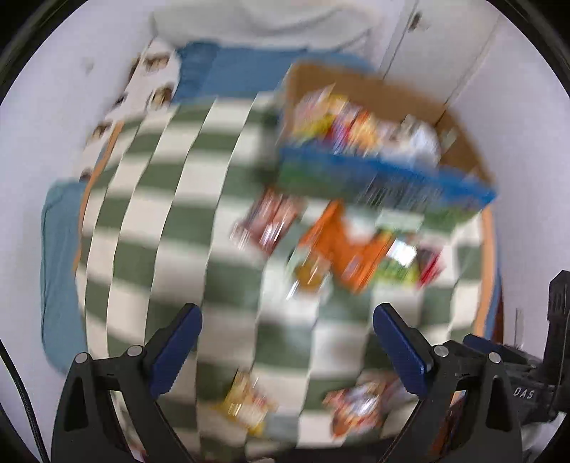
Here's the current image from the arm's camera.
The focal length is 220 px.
distant one of pixel (227, 305), pixel (375, 92) = pixel (375, 92)
pixel (287, 367) depth from viewpoint = 258 mm
d(pixel (287, 367), pixel (438, 295)) = 252 mm
farther from viewpoint pixel (210, 95) vs pixel (103, 200) = pixel (210, 95)
camera depth of pixel (438, 295) = 275 mm
depth reading for pixel (189, 214) = 296 mm
pixel (227, 305) ↔ pixel (103, 200) distance = 303 mm
